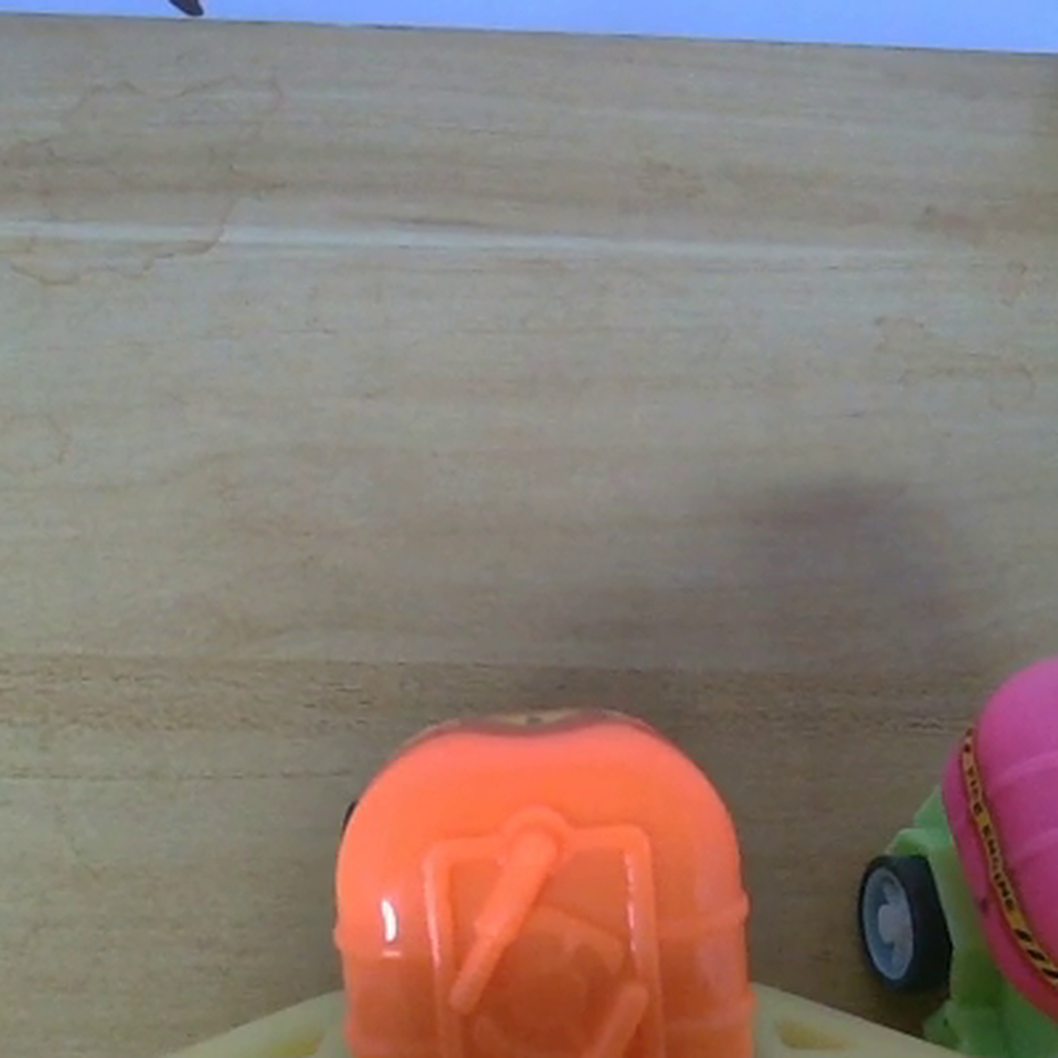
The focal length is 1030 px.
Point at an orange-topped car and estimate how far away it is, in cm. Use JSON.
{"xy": [544, 903], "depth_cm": 6.5}
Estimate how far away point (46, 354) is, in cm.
13.8
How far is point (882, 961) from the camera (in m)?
0.10
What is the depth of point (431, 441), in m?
0.13
